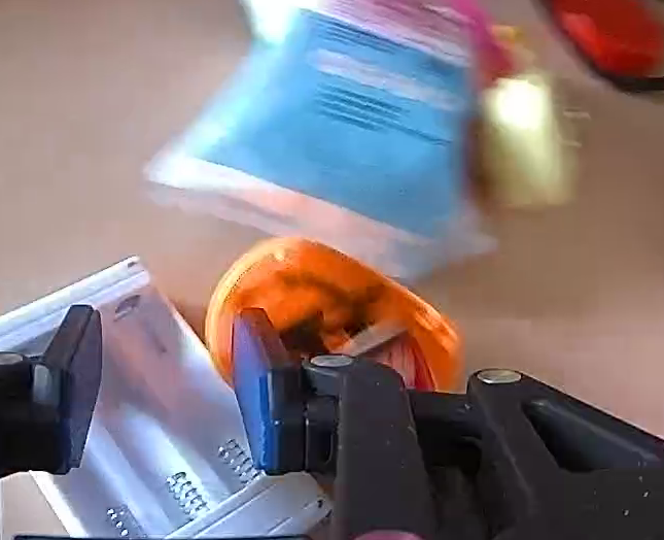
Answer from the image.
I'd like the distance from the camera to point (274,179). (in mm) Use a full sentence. Measured from the camera, point (274,179) is 188 millimeters away.
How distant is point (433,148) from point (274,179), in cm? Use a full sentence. Point (433,148) lies at a distance from point (274,179) of about 4.5 centimeters.
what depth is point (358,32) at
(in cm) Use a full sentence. Relative to the camera, point (358,32) sits at a depth of 21.0 centimeters.
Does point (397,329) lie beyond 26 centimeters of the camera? Nope
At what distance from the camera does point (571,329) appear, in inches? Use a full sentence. Point (571,329) appears at a camera distance of 9.1 inches.
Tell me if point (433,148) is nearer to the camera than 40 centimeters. Yep
